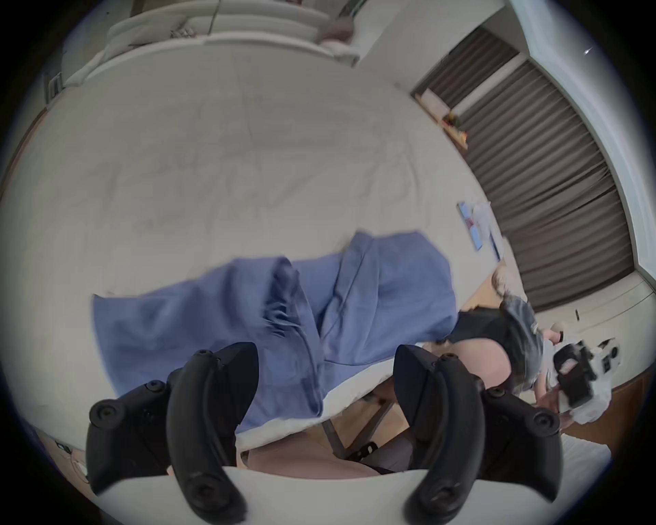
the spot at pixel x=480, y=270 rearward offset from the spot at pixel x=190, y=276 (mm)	344
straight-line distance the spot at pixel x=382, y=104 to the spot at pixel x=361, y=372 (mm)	917
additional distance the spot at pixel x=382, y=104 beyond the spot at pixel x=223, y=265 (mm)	425
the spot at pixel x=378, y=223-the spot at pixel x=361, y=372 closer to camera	spot at pixel x=361, y=372
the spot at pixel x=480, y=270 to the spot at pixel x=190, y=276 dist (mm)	735
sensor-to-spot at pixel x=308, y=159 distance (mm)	296
